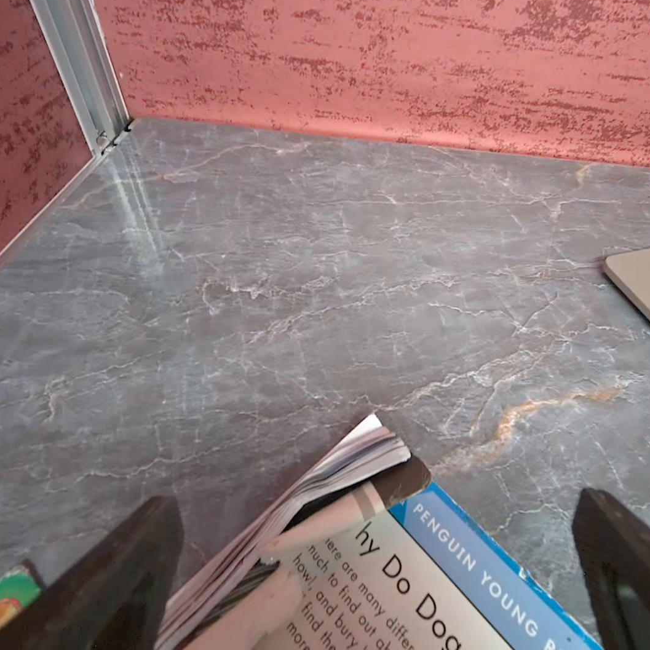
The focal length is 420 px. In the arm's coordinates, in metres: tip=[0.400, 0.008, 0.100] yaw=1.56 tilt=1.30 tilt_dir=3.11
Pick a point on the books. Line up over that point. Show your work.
Books: pixel (430, 589)
Going straight down, the gripper lands at: (359, 602)
Offset right in the image: about 0.027 m
Offset up in the image: about 0.004 m
Image right, in the arm's axes = (cos(yaw), sin(yaw)) = (cos(1.56), sin(1.56)) = (0.011, 1.000)
Image up, in the arm's axes = (-sin(yaw), cos(yaw)) = (-1.000, 0.011)
Move = offset right * image right + offset up * image up = 0.027 * (0.011, 1.000) + 0.004 * (-1.000, 0.011) = (-0.004, 0.027) m
Target = tip + move = (0.400, 0.008) + (-0.004, 0.027) = (0.396, 0.035) m
Distance to move = sqrt((-0.004)^2 + 0.027^2) = 0.027 m
Lined up already (within 0.02 m)? 0.027 >= 0.02, so no
